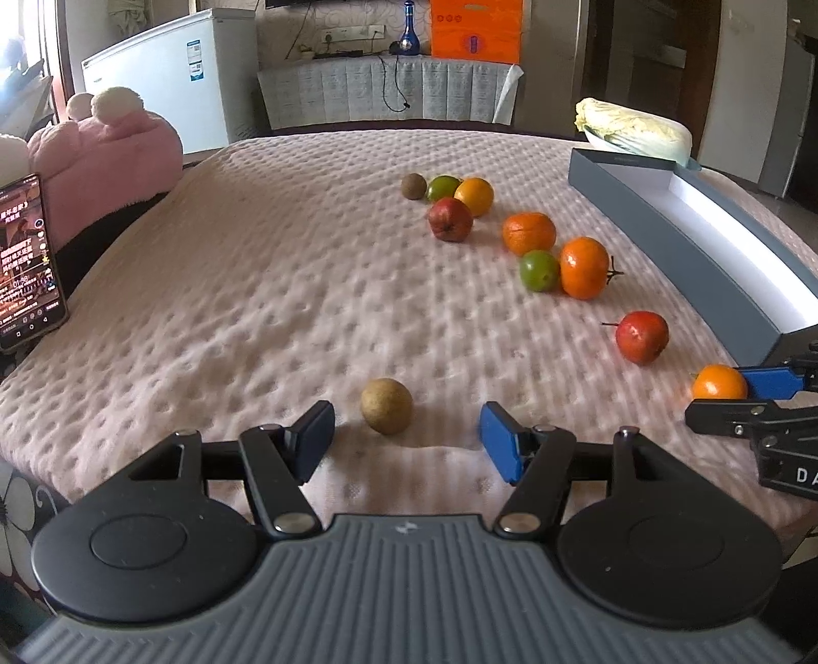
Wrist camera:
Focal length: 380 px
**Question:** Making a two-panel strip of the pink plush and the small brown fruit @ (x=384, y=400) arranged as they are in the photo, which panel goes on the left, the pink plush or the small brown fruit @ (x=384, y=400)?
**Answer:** the pink plush

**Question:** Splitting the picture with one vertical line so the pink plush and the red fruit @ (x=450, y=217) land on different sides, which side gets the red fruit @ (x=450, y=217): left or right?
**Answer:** right

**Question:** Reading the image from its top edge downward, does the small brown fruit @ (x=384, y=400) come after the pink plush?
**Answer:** yes

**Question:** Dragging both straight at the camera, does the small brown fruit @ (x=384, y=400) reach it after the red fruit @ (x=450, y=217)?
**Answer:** no

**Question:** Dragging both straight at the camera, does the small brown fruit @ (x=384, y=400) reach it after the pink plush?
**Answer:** no

